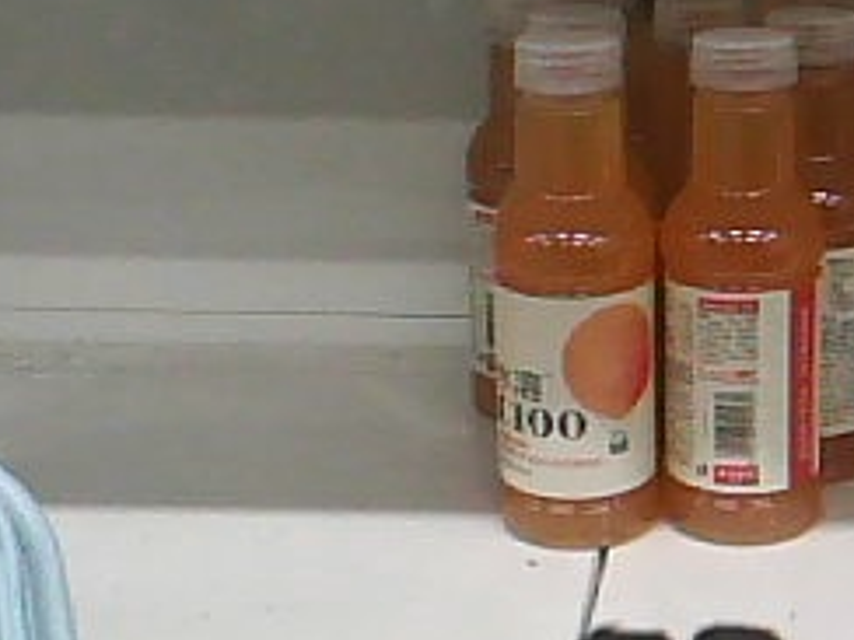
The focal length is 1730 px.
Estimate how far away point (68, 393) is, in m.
0.84
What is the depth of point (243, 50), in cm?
86.5
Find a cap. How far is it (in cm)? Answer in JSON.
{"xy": [736, 61], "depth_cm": 63.1}
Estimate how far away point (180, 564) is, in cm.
66.9
